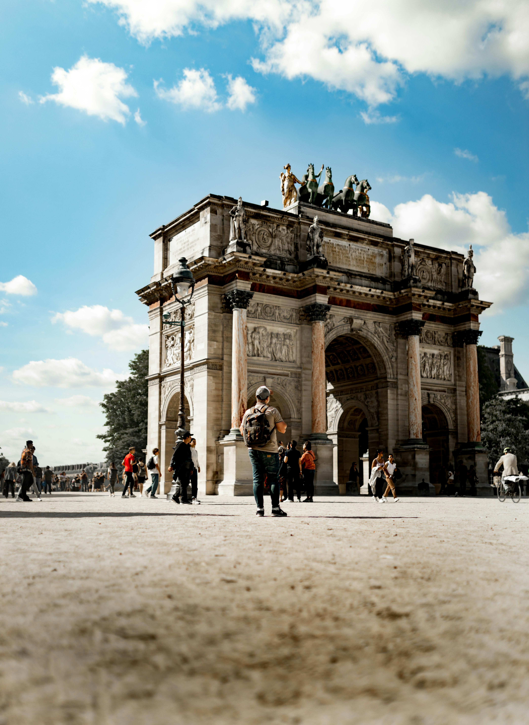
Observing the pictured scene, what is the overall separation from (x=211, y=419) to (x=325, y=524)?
2012cm

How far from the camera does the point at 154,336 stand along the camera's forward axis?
36094 mm

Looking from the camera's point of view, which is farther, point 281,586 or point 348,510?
point 348,510

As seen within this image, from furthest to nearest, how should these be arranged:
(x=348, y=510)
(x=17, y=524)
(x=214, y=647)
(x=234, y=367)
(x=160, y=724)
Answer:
(x=234, y=367) > (x=348, y=510) > (x=17, y=524) > (x=214, y=647) > (x=160, y=724)

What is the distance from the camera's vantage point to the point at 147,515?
12.6 meters

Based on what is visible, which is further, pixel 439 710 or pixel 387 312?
pixel 387 312

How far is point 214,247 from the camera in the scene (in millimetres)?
31312

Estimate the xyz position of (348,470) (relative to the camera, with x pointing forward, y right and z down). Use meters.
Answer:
(39.53, 4.82, 6.19)

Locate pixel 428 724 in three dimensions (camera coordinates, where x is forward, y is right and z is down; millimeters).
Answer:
(2271, 540, 1190)

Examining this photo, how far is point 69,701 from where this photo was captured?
2.34m

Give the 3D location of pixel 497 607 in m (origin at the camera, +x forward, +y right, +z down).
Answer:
(4.03, 1.36, 1.43)

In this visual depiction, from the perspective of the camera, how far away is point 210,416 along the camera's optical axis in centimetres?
3033

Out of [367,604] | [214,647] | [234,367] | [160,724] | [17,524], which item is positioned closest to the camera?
[160,724]

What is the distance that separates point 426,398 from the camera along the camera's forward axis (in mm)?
37250

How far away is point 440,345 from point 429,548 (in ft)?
107

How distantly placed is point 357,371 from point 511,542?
97.8 ft

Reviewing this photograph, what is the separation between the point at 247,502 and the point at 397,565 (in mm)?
15853

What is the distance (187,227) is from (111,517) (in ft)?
78.6

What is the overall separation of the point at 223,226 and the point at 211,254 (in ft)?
5.61

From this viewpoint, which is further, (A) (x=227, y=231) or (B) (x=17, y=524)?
(A) (x=227, y=231)

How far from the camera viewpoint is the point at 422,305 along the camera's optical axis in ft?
122

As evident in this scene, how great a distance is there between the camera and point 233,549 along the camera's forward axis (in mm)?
6508

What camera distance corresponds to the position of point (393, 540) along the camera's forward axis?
25.7 ft
